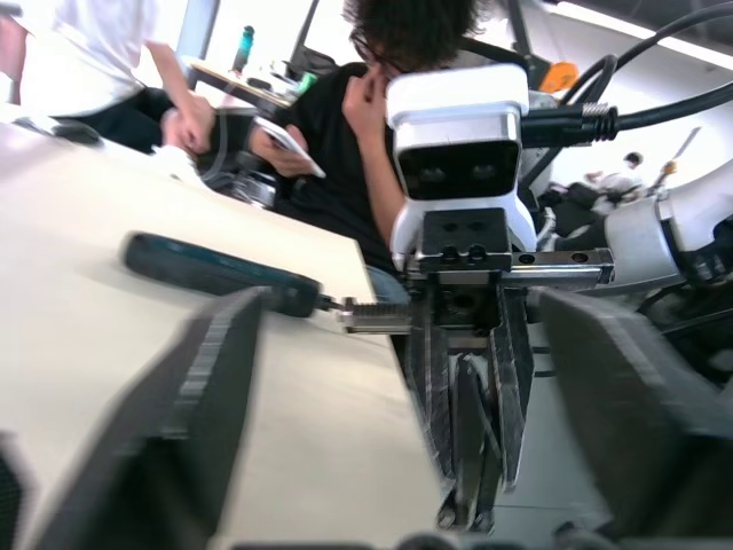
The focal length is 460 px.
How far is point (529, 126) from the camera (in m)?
0.167
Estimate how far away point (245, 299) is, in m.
0.089
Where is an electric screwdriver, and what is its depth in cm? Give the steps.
Location: (219, 265)
Edges: (125, 248), (319, 303)
Apparent size = sqrt((319 - 125)^2 + (303 - 248)^2) = 202 px
True size: about 16.8 cm
Distance = focal length * true size / apparent size = 460 * 16.8 / 202 = 38.3 cm
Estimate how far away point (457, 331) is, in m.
0.179
